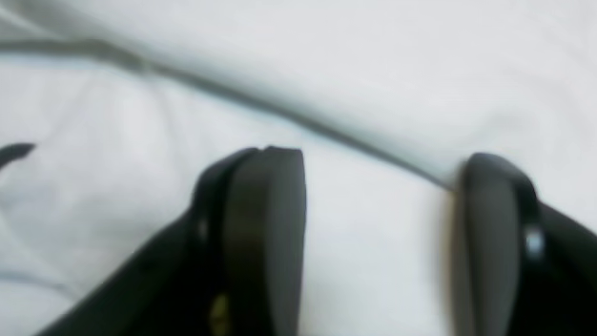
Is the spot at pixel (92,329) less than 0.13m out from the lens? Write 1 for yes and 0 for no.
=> 1
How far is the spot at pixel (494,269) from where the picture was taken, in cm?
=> Approximately 9.1cm.
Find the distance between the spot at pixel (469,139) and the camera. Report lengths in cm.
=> Somewhere near 11.0cm.
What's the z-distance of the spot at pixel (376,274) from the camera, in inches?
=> It's about 4.3in away.
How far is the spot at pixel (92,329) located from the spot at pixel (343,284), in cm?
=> 5.3cm
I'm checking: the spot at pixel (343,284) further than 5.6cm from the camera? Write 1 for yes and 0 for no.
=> 1
